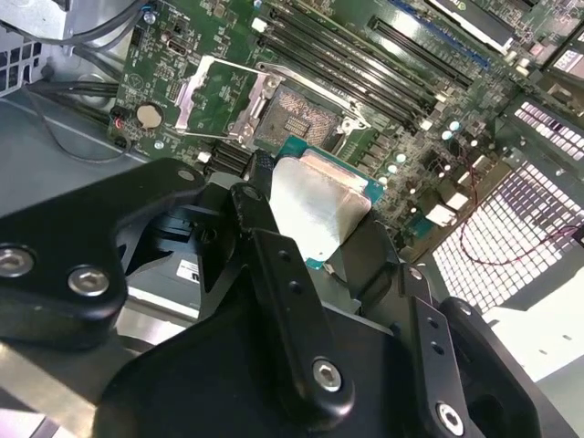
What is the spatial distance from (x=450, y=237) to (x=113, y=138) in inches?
12.25

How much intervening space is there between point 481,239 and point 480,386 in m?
0.220

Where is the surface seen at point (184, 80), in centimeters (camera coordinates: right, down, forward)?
(-8.4, -10.9, 28.8)

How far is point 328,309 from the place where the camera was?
0.088 meters

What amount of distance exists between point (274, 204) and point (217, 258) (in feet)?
0.145

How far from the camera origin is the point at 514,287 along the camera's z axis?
245mm

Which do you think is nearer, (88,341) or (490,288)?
(88,341)

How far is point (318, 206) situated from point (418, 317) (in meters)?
0.063

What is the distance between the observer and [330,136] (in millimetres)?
309

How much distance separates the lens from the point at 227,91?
0.960 ft

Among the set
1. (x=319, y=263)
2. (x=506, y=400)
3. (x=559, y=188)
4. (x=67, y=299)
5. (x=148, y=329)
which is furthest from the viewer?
(x=148, y=329)

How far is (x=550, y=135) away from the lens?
24.5cm

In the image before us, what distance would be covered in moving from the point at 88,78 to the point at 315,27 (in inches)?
7.71

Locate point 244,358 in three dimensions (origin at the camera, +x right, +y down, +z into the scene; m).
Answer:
(-0.008, 0.026, 0.066)

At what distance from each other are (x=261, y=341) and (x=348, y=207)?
0.276 feet

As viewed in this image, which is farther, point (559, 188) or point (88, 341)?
point (559, 188)

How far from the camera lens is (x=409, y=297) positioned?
0.333ft

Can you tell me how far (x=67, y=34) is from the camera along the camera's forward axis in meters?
0.200

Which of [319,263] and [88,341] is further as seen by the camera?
[319,263]

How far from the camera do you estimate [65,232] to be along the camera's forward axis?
0.066 m

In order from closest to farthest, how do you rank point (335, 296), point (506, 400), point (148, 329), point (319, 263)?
1. point (506, 400)
2. point (319, 263)
3. point (335, 296)
4. point (148, 329)

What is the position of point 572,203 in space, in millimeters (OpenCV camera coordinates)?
(183, -9, 232)

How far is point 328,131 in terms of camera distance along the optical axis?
12.08 inches
